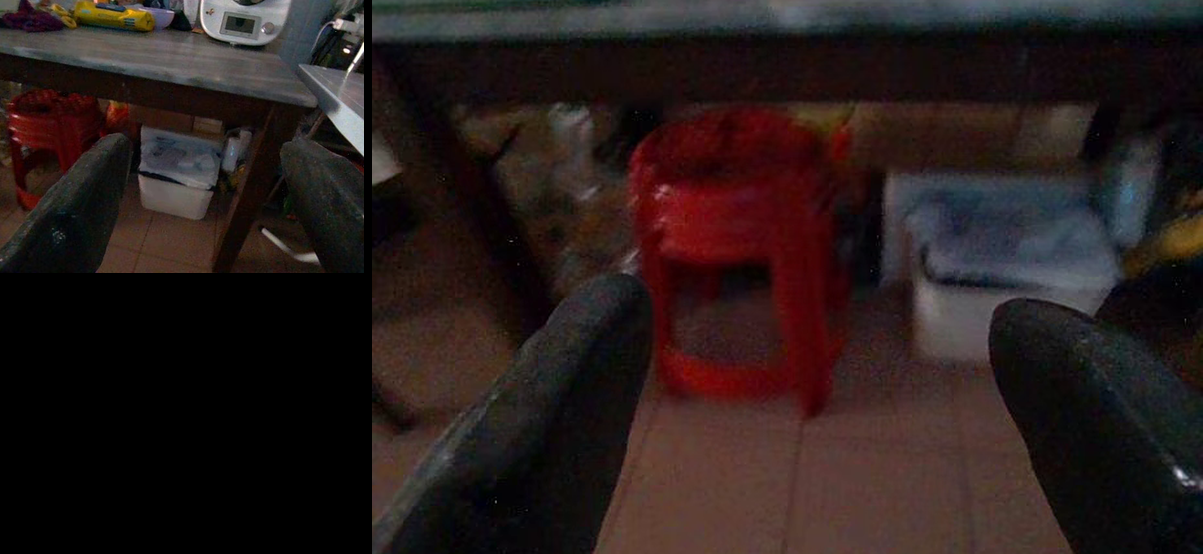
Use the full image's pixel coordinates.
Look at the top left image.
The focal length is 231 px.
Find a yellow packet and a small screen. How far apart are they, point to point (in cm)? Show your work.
Yellow packet: at (112, 15), depth ~ 72.3 cm
Small screen: at (246, 21), depth ~ 72.9 cm
Offset in the image plane ~ 42.2 cm
Depth offset = 72.9 - 72.3 = 0.6 cm
Straight-line distance = sqrt(offset in the image plane**2 + depth offset**2) = sqrt(42.2**2 + 0.6**2) = 42.2 cm
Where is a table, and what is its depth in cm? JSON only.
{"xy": [171, 57], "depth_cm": 54.5}
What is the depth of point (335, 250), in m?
0.066
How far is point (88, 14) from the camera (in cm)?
72.2
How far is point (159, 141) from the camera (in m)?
1.015
